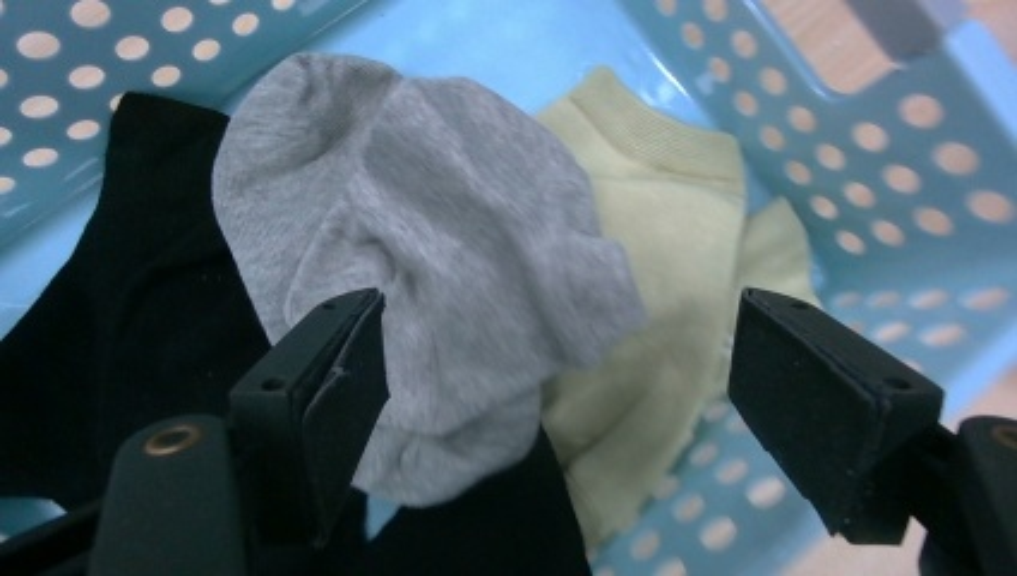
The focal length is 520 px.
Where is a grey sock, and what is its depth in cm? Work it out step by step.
Position in the image: (396, 186)
Edges: (309, 57), (534, 437)
Apparent size = √((534 - 309)² + (437 - 57)²) = 442 px
Actual size ≈ 13.9 cm
Depth = focal length · actual size / apparent size = 520 · 13.9 / 442 = 16.4 cm
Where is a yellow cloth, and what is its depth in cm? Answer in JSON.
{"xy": [663, 164], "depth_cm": 18.9}
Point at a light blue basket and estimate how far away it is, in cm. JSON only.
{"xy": [903, 195], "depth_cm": 15.0}
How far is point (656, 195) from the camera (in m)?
0.181
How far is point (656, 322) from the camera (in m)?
0.172
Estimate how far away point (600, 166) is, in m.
0.189
